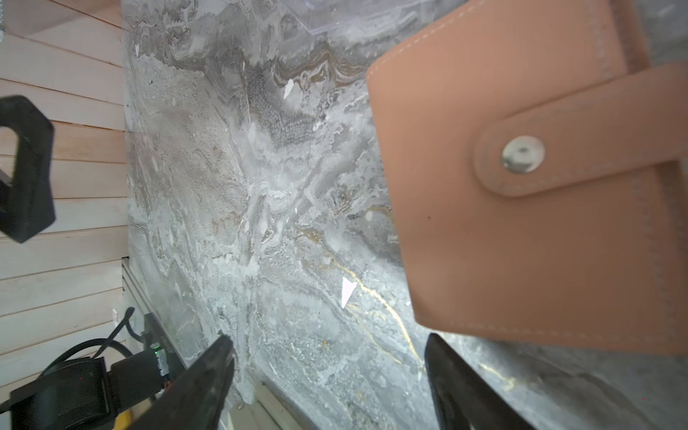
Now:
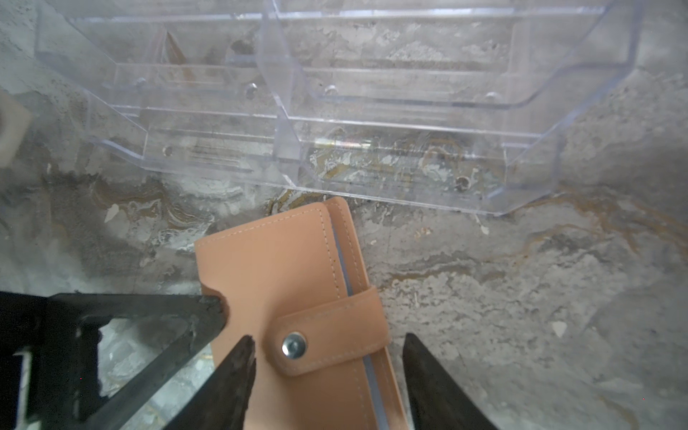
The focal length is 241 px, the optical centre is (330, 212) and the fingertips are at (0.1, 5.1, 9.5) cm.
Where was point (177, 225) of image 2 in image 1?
[344, 81]
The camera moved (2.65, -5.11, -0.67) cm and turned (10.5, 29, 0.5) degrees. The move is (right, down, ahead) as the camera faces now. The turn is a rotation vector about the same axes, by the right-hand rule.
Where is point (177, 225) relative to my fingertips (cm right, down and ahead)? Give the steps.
Match in image 1: (344, 81)
Lens distortion: small, but non-square pixels can throw off triangulation
Estimated depth ≈ 14.1 cm
Right of the camera = (x - centre x) · depth / focal length = (177 - 330) · 14.1 / 241 = -9.0 cm
Down from the camera = (y - centre y) · depth / focal length = (225 - 212) · 14.1 / 241 = 0.8 cm
From the fingertips = (right, down, depth) - fingertips = (-9.0, 0.8, 14.1) - (0.1, 5.1, 9.5) = (-9.1, -4.3, 4.6) cm
Between the fingers? no
